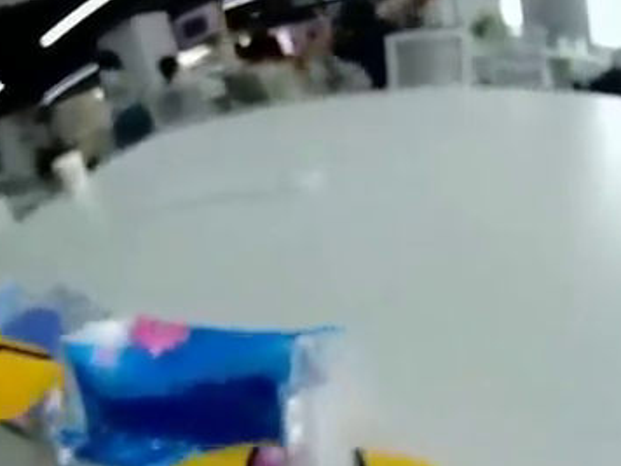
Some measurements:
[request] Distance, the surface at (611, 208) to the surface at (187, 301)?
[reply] 34.7 cm
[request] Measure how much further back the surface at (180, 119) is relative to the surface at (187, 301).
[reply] 255.0 cm
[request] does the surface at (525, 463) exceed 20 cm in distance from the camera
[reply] No
